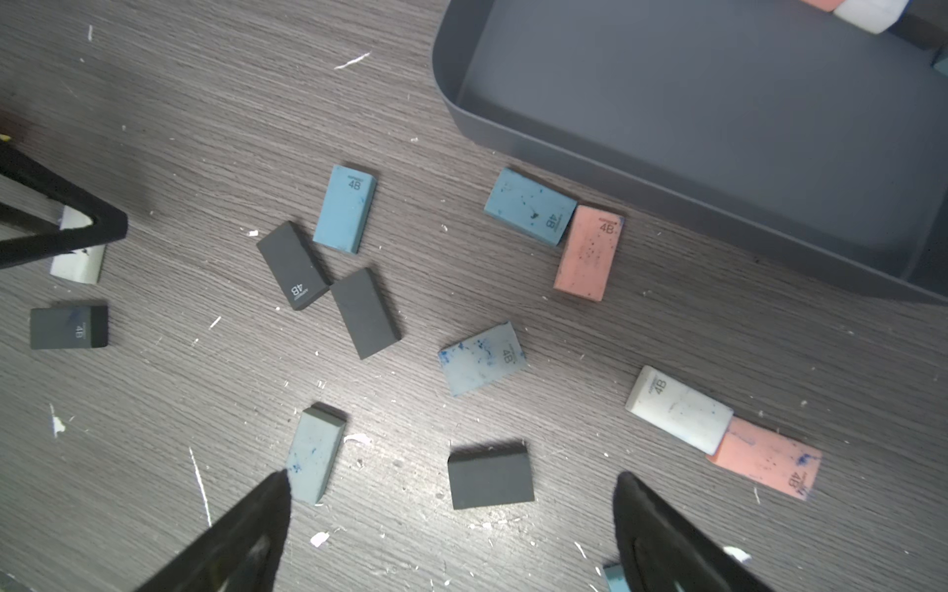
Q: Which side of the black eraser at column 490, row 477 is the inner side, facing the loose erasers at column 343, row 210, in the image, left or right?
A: left
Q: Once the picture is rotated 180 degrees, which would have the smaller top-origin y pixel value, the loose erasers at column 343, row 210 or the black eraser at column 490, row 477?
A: the black eraser
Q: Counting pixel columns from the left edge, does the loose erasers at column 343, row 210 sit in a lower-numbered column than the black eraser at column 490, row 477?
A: yes
